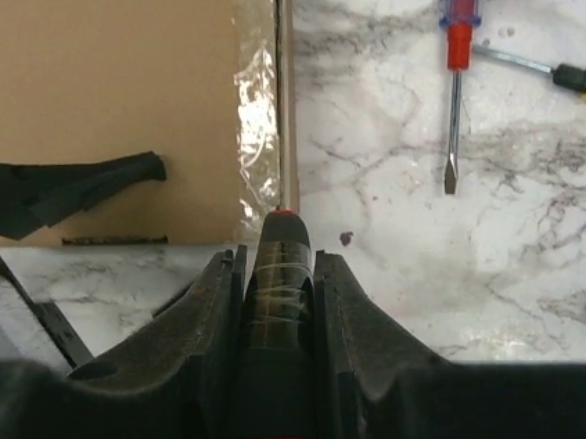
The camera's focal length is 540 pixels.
Relative to the camera, is point (x=157, y=393) farther off than point (x=504, y=316)? Answer: no
Figure out whether point (x=406, y=229) or point (x=140, y=2) is nearer the camera. Answer: point (x=140, y=2)
Which sits further from the lens, point (x=335, y=309) or point (x=419, y=101)? Answer: point (x=419, y=101)
What's the length of the vector from point (x=157, y=393) to point (x=87, y=274), in cm? Answer: 32.5
Point (x=87, y=274) — depth, in cm? Answer: 36.3
Please determine how far apart point (x=140, y=2) and point (x=504, y=316) are. (in cm) Answer: 27.4
